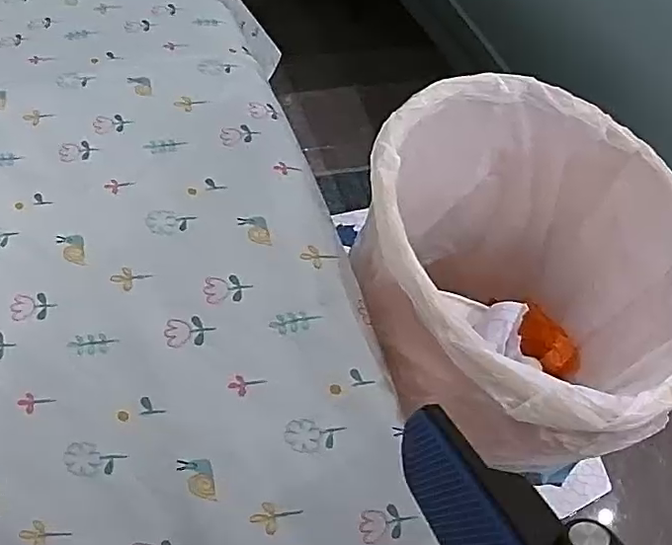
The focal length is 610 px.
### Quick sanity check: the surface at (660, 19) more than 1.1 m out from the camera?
nope

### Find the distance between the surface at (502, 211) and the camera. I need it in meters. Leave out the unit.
0.490

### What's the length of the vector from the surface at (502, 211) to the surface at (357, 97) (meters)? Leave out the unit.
0.654

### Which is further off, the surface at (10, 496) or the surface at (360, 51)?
surface at (360, 51)

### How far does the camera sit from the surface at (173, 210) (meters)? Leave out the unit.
0.320

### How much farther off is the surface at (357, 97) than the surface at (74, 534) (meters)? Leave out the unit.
0.861

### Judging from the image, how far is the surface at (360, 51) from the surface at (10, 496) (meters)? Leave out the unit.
1.099

